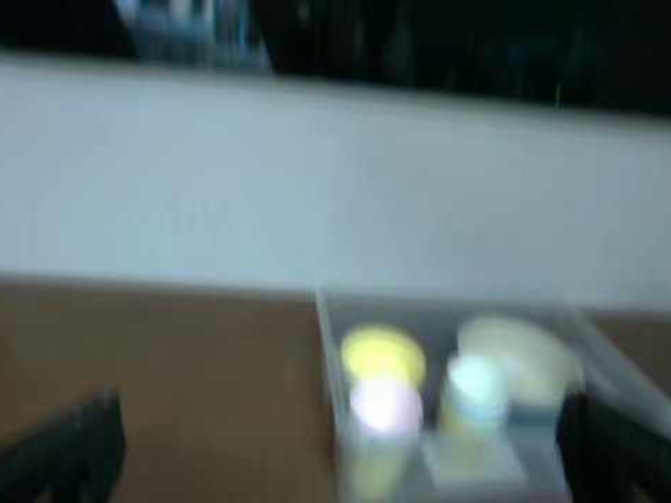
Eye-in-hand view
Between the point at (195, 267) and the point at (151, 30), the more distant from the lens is the point at (195, 267).
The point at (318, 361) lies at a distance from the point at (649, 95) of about 72 cm.
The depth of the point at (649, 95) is 77 cm.
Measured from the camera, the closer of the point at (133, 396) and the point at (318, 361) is the point at (133, 396).
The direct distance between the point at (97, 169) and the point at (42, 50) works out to 18 cm.
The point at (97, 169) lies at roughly 73 cm from the camera.
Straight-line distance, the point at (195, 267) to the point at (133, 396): 28 cm.
